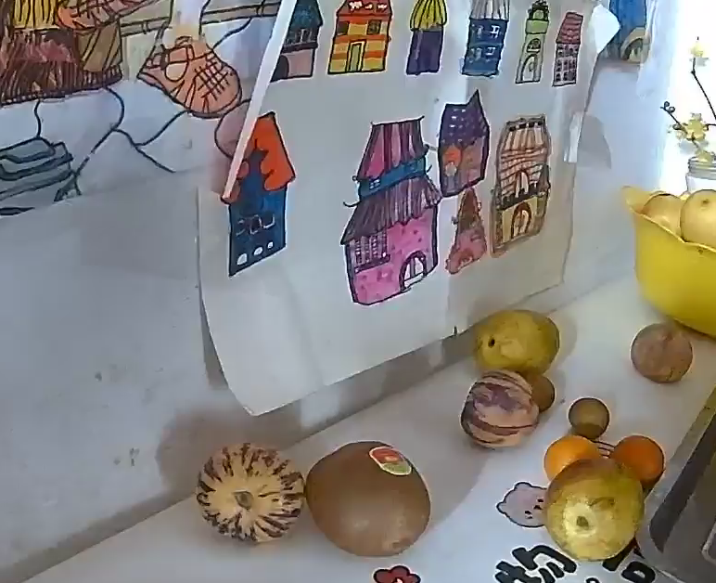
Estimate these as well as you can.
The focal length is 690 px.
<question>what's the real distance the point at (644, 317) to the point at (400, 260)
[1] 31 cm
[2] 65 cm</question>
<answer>1</answer>
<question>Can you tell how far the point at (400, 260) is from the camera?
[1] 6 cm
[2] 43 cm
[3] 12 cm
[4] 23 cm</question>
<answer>2</answer>
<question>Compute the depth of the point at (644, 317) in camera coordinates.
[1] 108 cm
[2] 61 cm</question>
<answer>2</answer>
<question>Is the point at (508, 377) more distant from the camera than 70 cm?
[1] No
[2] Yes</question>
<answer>1</answer>
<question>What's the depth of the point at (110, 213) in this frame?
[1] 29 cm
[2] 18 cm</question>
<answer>1</answer>
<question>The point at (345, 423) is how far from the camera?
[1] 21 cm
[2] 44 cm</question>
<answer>2</answer>
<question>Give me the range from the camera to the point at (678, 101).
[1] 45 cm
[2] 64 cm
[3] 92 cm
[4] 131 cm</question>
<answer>2</answer>
